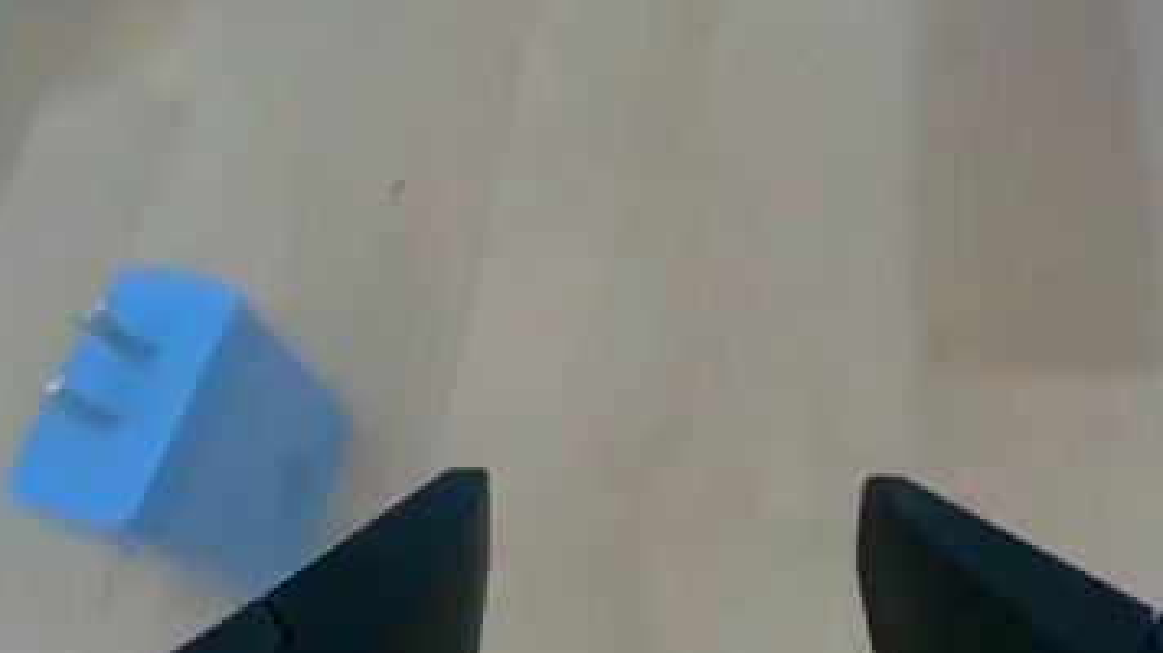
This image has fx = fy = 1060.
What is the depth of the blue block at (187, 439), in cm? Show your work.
Actual size ≈ 4.4 cm
Endpoints: (147, 547), (241, 296)
Apparent size = √((241 − 147)² + (547 − 296)²) = 268 px
Distance from the camera = focal length × actual size / apparent size = 1060 × 4.4 / 268 = 17.4 cm
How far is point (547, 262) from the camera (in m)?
0.236
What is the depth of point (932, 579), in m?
0.086
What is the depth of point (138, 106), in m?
0.289
